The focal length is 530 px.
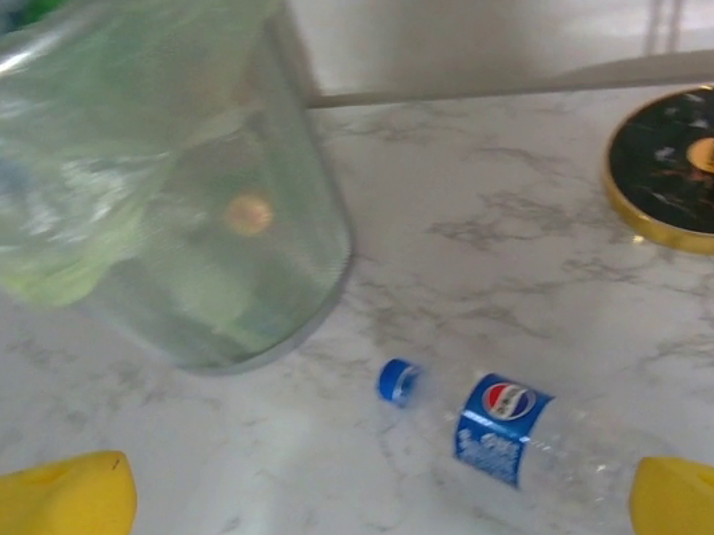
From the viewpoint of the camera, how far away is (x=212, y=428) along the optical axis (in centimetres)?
41.1

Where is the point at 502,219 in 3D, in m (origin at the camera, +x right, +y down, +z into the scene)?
(0.121, -0.040, 0.434)

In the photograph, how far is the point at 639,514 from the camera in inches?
3.48

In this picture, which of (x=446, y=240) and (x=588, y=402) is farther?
(x=446, y=240)

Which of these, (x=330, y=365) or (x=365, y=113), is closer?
(x=330, y=365)

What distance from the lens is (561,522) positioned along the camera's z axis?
0.976 feet

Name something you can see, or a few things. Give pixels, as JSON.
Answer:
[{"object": "clear Pepsi bottle", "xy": [522, 443]}]

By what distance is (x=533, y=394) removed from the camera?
0.293m

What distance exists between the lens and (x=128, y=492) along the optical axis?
0.095 metres

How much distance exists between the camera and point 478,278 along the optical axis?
41.0cm

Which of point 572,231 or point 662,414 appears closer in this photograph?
point 662,414

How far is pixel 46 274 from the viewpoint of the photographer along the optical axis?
0.870ft

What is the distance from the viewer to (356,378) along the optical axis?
0.394 metres

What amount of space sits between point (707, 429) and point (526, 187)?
9.01 inches

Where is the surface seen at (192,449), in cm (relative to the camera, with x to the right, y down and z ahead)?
(-12.6, 14.0, 40.6)

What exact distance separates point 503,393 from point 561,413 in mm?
33

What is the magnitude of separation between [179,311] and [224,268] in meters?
0.042

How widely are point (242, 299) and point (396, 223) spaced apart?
0.550ft
